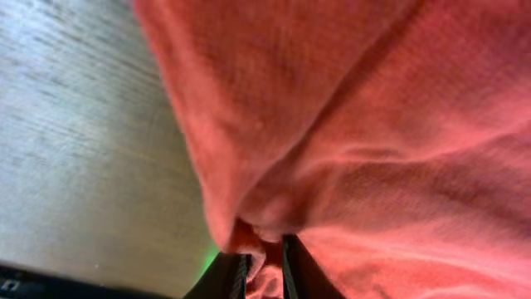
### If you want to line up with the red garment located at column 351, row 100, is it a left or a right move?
Easy: right.

